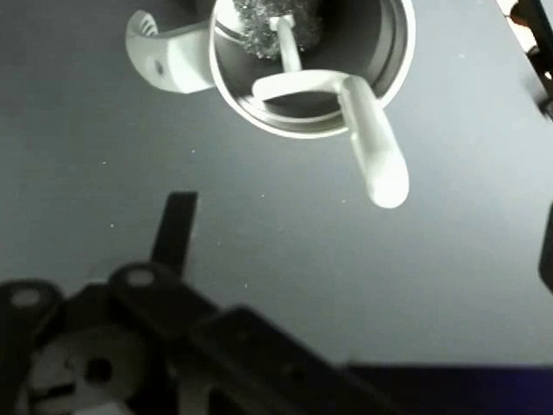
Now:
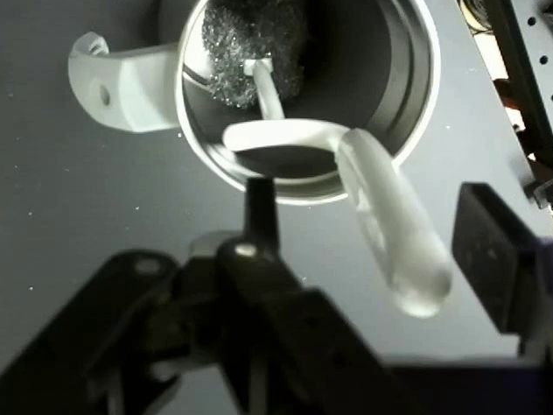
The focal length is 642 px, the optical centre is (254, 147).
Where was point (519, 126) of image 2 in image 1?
[532, 48]
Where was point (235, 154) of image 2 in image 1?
[264, 102]
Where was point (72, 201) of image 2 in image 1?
[136, 151]
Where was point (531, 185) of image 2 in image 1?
[544, 102]
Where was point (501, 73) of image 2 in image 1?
out of view
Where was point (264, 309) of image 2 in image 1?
on the gripper
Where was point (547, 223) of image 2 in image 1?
out of view
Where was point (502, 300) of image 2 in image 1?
on the gripper
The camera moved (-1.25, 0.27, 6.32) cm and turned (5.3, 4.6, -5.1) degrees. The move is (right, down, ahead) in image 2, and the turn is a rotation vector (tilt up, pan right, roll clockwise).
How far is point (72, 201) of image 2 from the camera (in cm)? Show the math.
In image 1: (136, 151)
Lens distortion: small
Without the rotation = (136, 151) rotated by (-5.3, -4.6, 5.1) degrees = (79, 198)
Parallax in x = 79 − 72 = 7 px, too small to triangulate
Depth ≈ 44.0 cm
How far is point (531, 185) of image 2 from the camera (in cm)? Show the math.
In image 1: (544, 102)
Lens distortion: small
Without the rotation = (544, 102) rotated by (-5.3, -4.6, 5.1) degrees = (484, 185)
Parallax in x = 484 − 531 = -47 px
Pixels from centre = 484 − 254 = 230 px
Depth = (focal length × move right − pixels from centre × move ahead) / parallax = (642 × (-1.25) − 230 × 6.32) / (-47) = (-802.5 − 1453.6) / (-47) = -2256.1 / (-47) = 48.0 cm
